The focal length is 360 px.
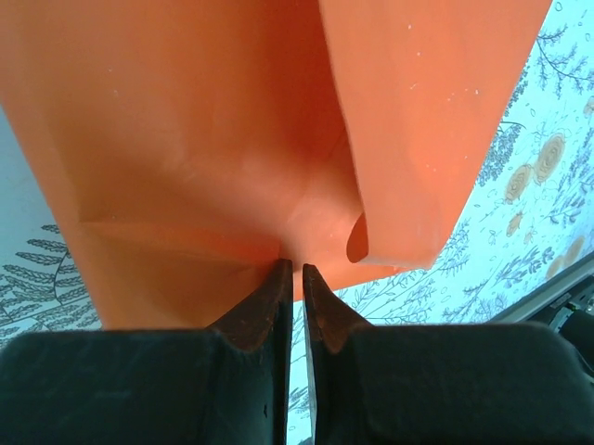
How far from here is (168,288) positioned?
0.125m

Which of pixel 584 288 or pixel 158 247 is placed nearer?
pixel 158 247

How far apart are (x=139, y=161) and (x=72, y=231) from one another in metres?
0.029

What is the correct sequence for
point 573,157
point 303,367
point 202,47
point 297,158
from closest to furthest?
point 202,47 → point 297,158 → point 303,367 → point 573,157

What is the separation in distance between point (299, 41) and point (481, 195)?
6.80 inches

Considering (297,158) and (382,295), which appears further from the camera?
(382,295)

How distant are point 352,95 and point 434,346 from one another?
0.401 ft

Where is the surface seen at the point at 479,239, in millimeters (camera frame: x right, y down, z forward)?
(134, 12, 260)

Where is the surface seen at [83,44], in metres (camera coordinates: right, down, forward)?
(-0.052, -0.045, 0.090)

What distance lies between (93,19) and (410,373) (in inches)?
4.13

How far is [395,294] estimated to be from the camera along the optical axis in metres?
0.225

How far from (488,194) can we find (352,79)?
158 millimetres

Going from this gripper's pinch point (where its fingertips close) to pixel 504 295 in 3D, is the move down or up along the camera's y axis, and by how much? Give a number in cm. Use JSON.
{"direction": "down", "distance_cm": 4.7}

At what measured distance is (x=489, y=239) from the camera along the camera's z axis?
0.885ft

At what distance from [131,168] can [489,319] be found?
336 mm

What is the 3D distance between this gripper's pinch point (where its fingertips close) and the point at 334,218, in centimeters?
2.8

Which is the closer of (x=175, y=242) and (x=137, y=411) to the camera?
(x=137, y=411)

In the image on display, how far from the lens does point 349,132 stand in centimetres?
14.4

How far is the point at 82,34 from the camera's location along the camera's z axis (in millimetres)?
89

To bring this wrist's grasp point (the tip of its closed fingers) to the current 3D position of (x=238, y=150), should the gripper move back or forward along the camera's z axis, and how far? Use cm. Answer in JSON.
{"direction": "back", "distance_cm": 2.3}

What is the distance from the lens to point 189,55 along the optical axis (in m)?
0.107

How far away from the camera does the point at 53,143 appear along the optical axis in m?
0.095

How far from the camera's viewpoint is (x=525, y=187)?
0.270m

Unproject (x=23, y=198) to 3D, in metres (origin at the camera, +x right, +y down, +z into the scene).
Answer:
(-0.075, -0.007, 0.100)

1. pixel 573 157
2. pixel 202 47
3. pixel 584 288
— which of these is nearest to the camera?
pixel 202 47

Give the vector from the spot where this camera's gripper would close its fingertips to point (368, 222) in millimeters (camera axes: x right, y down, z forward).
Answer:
(33, -19, 16)

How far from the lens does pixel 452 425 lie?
28mm
